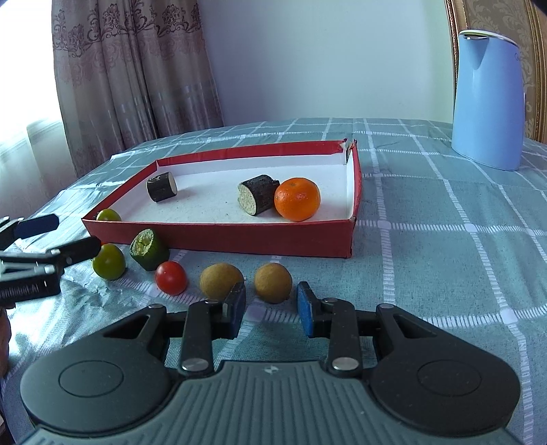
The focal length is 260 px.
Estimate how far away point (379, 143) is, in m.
0.40
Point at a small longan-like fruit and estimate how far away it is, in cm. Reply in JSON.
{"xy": [272, 278], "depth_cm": 15.0}
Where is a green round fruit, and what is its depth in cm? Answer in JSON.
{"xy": [109, 265], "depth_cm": 19.9}
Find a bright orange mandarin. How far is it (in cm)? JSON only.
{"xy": [297, 200], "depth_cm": 22.8}
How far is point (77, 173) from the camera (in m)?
0.79
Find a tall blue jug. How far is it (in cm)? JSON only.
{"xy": [474, 130], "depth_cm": 29.9}
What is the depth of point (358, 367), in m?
0.06
